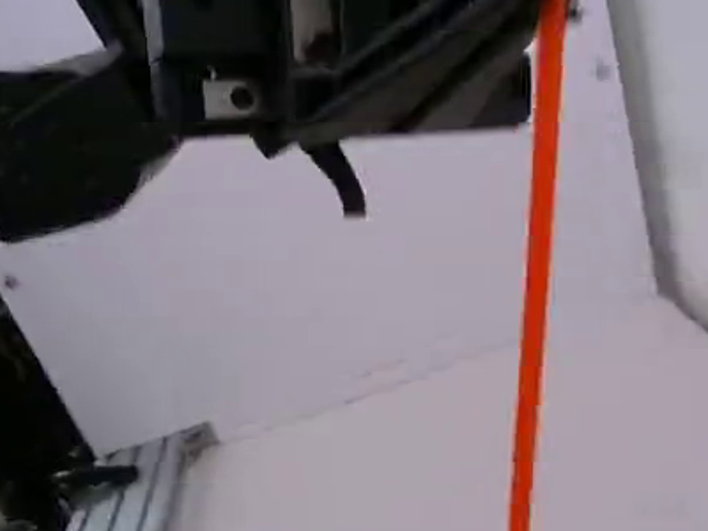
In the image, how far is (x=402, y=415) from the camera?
33.10 inches

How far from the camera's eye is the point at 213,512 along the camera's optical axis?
0.79 m

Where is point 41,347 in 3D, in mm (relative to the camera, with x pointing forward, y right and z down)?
(850, -379, 101)

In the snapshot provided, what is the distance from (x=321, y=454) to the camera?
823 millimetres

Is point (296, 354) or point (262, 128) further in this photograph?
point (296, 354)

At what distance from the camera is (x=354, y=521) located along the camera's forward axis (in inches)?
27.53

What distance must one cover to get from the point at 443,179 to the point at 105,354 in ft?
1.52

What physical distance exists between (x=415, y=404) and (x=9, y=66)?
582 mm

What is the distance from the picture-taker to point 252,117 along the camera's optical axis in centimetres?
17.9

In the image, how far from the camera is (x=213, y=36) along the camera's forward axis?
168mm

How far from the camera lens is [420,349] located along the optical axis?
88.5 cm

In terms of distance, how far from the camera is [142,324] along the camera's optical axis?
848mm

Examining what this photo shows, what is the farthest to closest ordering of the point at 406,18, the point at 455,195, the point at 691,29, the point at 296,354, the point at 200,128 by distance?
the point at 296,354, the point at 455,195, the point at 691,29, the point at 200,128, the point at 406,18

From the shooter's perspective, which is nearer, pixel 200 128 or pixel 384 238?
pixel 200 128

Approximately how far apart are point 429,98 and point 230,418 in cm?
80.4

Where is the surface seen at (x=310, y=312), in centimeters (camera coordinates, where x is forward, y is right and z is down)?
(85.7, -5.3, 5.8)

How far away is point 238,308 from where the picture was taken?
2.788ft

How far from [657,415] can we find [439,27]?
2.192ft

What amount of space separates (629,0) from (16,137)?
2.334 ft

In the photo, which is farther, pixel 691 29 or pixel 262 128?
pixel 691 29

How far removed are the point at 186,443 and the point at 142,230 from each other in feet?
0.92

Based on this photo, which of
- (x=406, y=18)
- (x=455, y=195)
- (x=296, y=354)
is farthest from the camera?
(x=296, y=354)

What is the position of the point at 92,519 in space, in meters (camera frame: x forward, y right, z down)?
(0.786, -0.298, 0.290)
